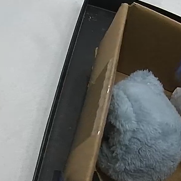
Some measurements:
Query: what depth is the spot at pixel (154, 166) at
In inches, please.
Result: Depth: 6.3 in.
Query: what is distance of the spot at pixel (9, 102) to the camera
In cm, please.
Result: About 23.3 cm from the camera.
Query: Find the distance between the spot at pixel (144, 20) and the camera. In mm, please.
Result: 205 mm, roughly.
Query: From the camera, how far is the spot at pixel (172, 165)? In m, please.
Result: 0.165 m.
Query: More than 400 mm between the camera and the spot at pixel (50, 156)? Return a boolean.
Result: False
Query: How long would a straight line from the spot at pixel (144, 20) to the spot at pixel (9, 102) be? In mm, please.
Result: That's roughly 156 mm.
